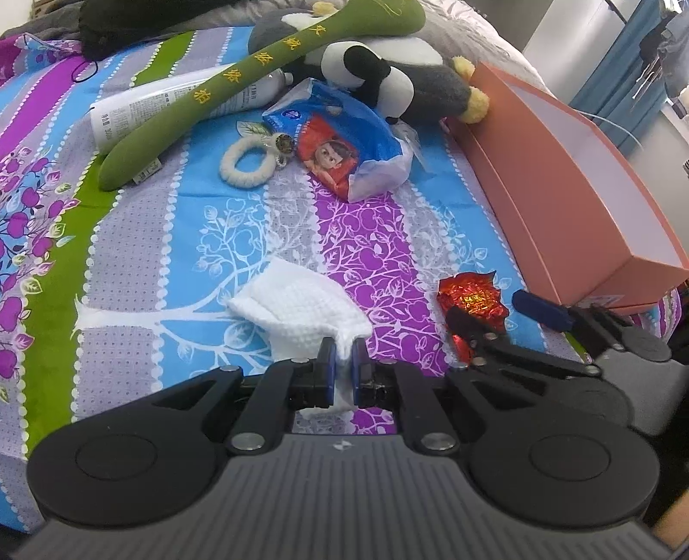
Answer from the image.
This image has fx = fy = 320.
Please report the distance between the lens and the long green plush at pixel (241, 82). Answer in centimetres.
Approx. 26 centimetres.
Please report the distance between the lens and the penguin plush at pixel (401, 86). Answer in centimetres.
Approx. 29 centimetres.
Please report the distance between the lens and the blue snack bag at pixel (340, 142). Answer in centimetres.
Approx. 29 centimetres.
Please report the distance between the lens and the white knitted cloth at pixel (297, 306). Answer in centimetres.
Approx. 17 centimetres.
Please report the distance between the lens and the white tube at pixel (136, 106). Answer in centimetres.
Approx. 23 centimetres.
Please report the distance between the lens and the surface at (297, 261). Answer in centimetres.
Approx. 24 centimetres.
